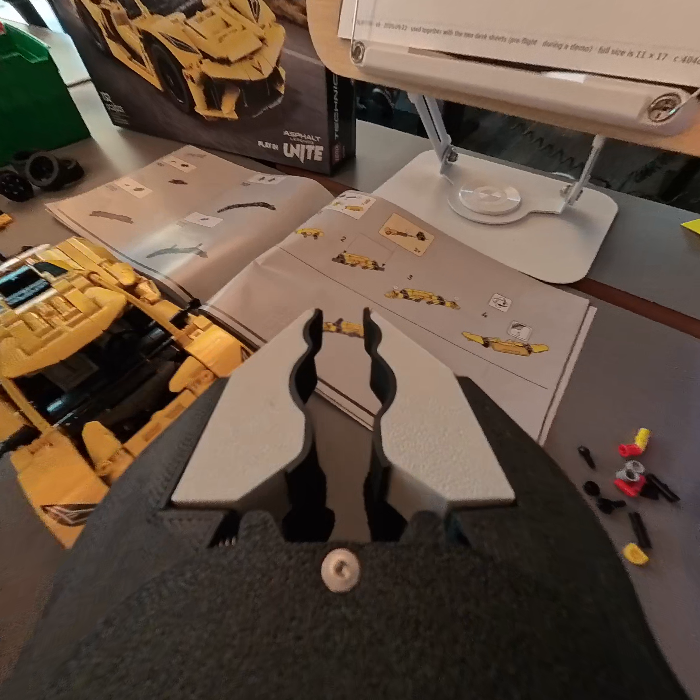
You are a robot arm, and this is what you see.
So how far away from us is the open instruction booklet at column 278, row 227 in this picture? ~0.312 m
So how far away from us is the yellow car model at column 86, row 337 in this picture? ~0.179 m
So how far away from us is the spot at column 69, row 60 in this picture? ~0.704 m
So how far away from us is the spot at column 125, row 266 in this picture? ~0.244 m
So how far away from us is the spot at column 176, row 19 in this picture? ~0.337 m
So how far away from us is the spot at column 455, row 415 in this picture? ~0.082 m
